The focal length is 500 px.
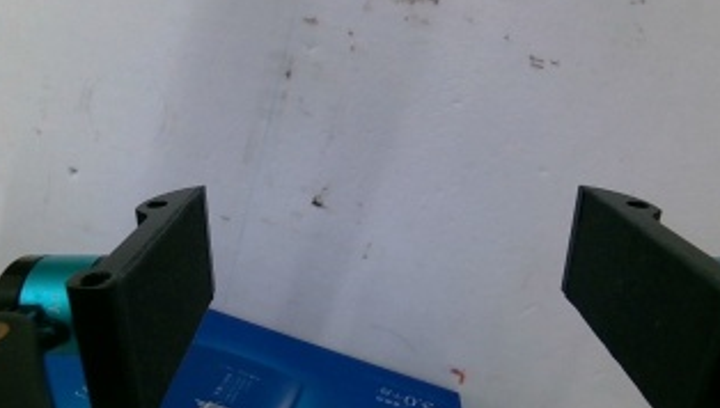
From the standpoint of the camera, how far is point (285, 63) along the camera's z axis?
0.921ft

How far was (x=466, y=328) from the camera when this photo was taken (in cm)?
29.3

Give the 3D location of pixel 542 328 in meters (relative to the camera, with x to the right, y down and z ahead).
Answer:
(0.105, 0.072, 0.290)

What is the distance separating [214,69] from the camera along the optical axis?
0.284 meters

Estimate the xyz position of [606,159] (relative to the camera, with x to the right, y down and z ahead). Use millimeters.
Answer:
(135, -25, 276)

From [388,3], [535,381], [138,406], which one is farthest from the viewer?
[535,381]

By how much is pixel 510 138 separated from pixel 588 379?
0.486ft

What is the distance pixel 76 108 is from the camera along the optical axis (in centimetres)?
29.3

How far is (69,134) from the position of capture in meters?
0.295

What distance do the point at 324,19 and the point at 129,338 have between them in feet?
0.789

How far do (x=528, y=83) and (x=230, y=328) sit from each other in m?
0.219

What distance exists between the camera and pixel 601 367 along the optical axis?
11.45 inches

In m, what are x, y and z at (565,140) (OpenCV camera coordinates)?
(0.112, -0.035, 0.276)

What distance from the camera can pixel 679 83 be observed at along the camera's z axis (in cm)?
26.9

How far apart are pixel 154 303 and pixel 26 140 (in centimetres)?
28.6

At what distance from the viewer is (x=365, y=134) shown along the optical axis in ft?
0.928

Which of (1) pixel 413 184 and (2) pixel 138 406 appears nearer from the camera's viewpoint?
(2) pixel 138 406

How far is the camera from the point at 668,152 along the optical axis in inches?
10.76

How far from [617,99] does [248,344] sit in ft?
0.799

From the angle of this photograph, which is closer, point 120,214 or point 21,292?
point 21,292

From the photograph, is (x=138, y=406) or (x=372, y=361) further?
(x=372, y=361)

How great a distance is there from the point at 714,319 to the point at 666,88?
0.244 meters

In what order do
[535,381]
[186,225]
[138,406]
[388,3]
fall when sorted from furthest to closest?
[535,381], [388,3], [186,225], [138,406]
